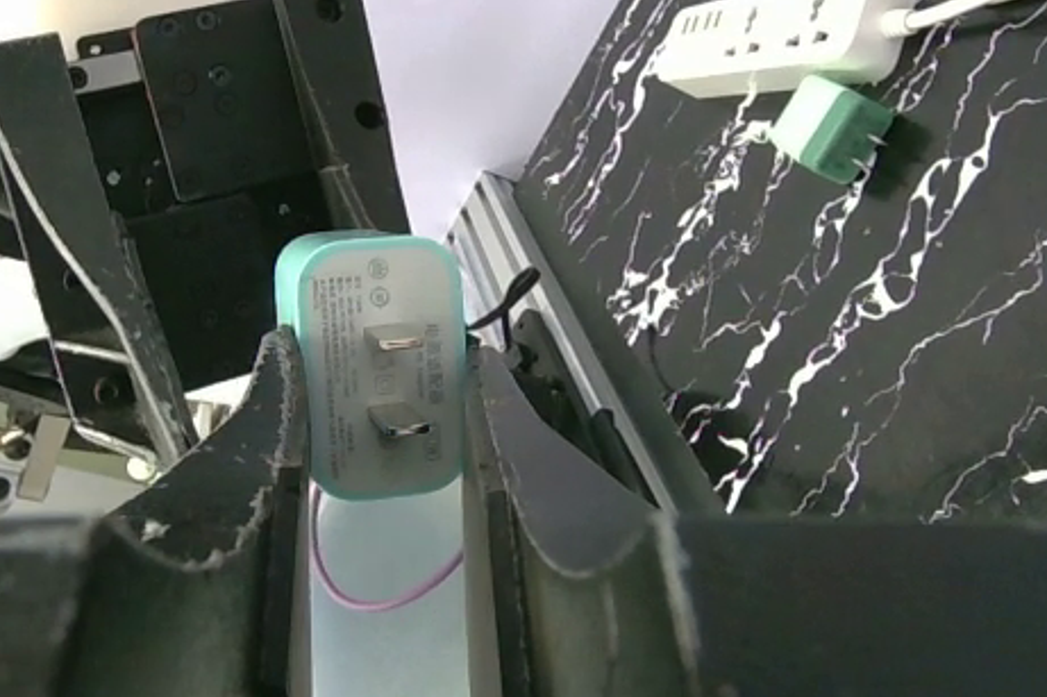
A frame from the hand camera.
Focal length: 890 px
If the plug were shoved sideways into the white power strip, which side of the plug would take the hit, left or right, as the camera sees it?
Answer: right
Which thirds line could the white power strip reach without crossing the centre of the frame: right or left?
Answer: right
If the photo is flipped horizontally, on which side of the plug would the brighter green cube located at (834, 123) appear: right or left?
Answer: left
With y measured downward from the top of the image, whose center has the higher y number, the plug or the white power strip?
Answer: the plug
